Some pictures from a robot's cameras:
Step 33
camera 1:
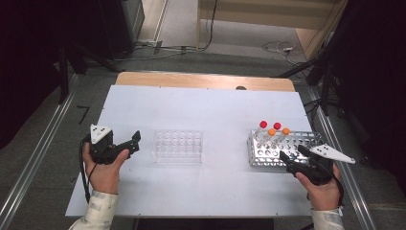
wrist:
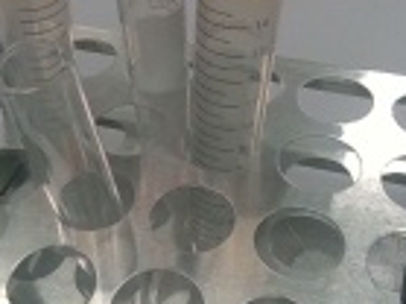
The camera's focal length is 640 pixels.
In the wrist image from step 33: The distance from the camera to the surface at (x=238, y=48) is 128 mm.
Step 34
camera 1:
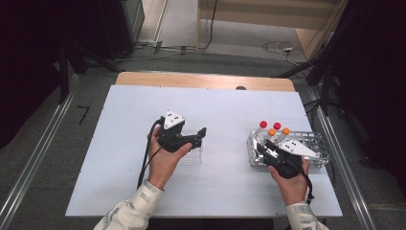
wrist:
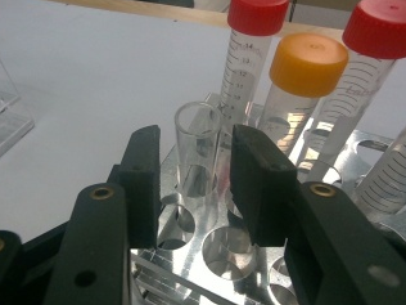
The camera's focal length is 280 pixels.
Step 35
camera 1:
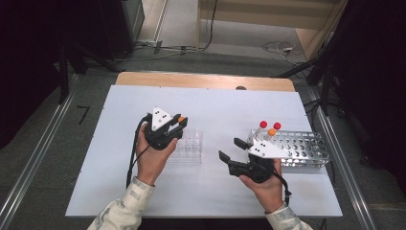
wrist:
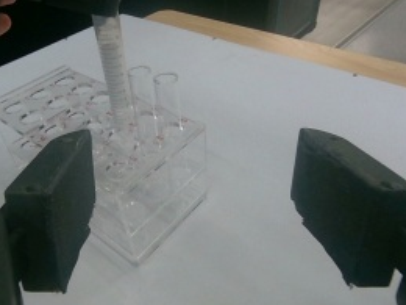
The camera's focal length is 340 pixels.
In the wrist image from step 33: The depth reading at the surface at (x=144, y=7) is 148 mm.
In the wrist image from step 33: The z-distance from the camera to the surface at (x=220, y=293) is 125 mm.
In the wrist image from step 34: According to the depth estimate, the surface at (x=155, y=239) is 82 mm from the camera.
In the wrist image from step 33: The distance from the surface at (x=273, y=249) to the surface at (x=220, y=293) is 17 mm.
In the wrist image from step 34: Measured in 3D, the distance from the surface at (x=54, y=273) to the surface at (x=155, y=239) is 37 mm.
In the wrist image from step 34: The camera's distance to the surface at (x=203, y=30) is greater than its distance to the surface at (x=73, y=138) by 147 mm.
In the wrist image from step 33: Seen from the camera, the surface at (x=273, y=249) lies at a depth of 135 mm.
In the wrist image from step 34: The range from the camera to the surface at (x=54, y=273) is 47 mm.
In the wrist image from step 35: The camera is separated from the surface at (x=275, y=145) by 320 mm.
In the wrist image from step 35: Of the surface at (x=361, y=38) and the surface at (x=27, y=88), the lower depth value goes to the surface at (x=27, y=88).
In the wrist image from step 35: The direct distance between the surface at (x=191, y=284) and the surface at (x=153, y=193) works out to 63 mm.
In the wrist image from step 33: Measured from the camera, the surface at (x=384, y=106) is 163 mm away.
